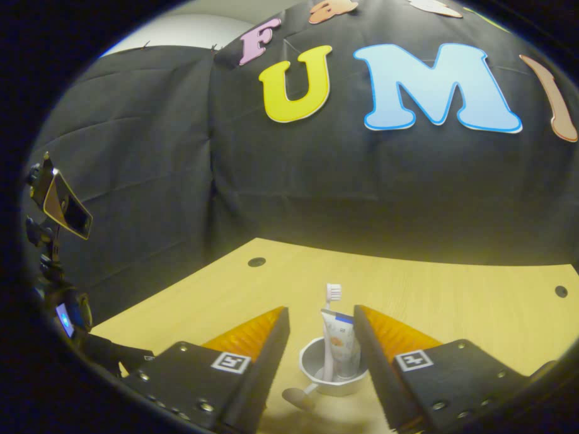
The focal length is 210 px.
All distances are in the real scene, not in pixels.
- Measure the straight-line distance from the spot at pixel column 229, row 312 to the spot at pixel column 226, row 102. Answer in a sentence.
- I get 32.9 inches.
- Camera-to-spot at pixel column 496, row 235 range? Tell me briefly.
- Estimated at 10.9 inches.
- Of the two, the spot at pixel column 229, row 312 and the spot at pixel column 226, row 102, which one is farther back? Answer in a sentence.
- I think the spot at pixel column 226, row 102.
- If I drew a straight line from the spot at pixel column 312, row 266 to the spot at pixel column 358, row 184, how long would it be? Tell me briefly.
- Straight line: 10.6 inches.
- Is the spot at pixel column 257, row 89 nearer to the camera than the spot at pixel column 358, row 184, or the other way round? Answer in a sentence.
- The spot at pixel column 358, row 184 is in front.
